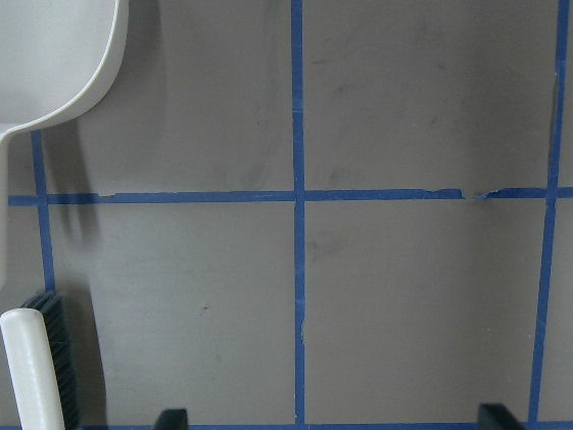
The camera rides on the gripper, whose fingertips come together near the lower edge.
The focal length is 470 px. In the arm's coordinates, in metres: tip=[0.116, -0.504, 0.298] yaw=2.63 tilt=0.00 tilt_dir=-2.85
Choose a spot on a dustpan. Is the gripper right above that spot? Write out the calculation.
Dustpan: pixel (42, 56)
Going straight down, the gripper lands at: (309, 274)
Error right in the image ~ -0.237 m
Error up in the image ~ 0.208 m
Image right, in the arm's axes = (cos(yaw), sin(yaw)) = (cos(2.63), sin(2.63)) = (-0.872, 0.490)
Image up, in the arm's axes = (-sin(yaw), cos(yaw)) = (-0.490, -0.872)
Move = error right * image right + error up * image up = -0.237 * (-0.872, 0.490) + 0.208 * (-0.490, -0.872) = (0.105, -0.298) m
Target = tip + move = (0.116, -0.504) + (0.105, -0.298) = (0.221, -0.802) m
Distance to move = sqrt(0.105**2 + (-0.298)**2) = 0.316 m
Lined up (within 0.02 m)? 0.316 >= 0.02, so no
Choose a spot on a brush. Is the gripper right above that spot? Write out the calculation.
Brush: pixel (35, 331)
Going straight down, the gripper lands at: (309, 274)
Error right in the image ~ -0.245 m
Error up in the image ~ -0.036 m
Image right, in the arm's axes = (cos(yaw), sin(yaw)) = (cos(2.63), sin(2.63)) = (-0.872, 0.490)
Image up, in the arm's axes = (-sin(yaw), cos(yaw)) = (-0.490, -0.872)
Move = error right * image right + error up * image up = -0.245 * (-0.872, 0.490) + (-0.036) * (-0.490, -0.872) = (0.231, -0.089) m
Target = tip + move = (0.116, -0.504) + (0.231, -0.089) = (0.347, -0.593) m
Distance to move = sqrt(0.231**2 + (-0.089)**2) = 0.248 m
Lined up (within 0.02 m)? 0.248 >= 0.02, so no
